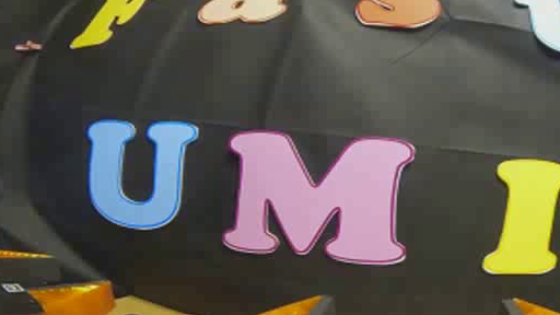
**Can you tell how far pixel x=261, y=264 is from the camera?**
~70.2 cm

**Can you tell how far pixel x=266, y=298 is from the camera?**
~70.3 cm

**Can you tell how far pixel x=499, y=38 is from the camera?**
~60.9 cm

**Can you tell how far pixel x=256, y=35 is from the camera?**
~78.6 cm

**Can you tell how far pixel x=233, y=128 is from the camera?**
~75.6 cm

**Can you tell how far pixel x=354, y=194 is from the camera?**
~64.6 cm

